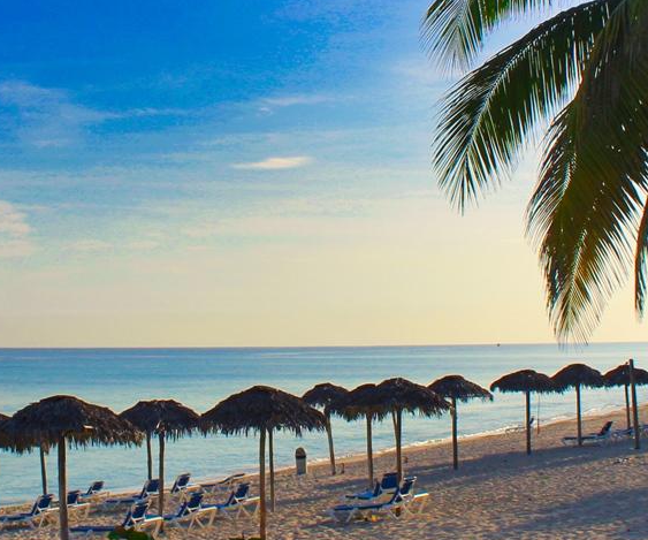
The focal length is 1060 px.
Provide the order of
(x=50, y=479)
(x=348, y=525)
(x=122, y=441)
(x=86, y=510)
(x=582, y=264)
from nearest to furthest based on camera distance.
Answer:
1. (x=582, y=264)
2. (x=122, y=441)
3. (x=348, y=525)
4. (x=86, y=510)
5. (x=50, y=479)

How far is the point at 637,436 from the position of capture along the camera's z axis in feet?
85.7

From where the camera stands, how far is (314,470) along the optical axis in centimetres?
3197

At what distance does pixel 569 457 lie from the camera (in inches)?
1045

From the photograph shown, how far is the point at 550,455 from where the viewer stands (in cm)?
2778

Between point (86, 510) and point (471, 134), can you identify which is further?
point (86, 510)

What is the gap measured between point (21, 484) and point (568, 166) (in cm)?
3259

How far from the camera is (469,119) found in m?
8.27

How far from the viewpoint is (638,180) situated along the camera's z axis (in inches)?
298

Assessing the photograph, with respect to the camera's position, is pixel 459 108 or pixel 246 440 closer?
pixel 459 108

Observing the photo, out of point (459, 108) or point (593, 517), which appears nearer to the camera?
point (459, 108)

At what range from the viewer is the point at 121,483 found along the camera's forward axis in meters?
36.0

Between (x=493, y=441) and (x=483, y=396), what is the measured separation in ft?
46.7

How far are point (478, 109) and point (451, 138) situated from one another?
301 mm

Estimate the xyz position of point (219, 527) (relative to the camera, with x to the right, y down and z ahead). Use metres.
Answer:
(-1.84, 4.42, 18.89)

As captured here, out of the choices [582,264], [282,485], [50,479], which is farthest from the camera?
[50,479]

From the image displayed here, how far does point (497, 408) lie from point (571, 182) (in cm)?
7390

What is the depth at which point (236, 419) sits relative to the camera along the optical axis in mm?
16198

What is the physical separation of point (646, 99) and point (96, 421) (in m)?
7.99

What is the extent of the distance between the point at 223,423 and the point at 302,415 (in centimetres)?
119

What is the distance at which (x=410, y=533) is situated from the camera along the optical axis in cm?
1576

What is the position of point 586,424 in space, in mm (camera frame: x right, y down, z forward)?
(11098, 6440, 47098)

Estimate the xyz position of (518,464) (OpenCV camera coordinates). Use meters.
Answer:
(4.54, 4.51, 26.06)
